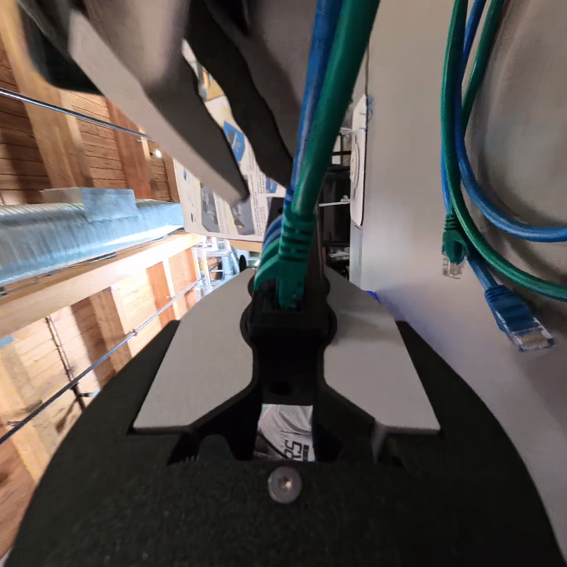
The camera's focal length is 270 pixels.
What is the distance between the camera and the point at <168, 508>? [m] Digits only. 0.045
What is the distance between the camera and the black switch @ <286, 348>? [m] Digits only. 0.085
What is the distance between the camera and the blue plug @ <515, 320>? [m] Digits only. 0.118
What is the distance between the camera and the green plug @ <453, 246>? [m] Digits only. 0.164
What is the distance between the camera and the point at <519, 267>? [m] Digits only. 0.131
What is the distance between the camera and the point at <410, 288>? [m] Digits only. 0.282
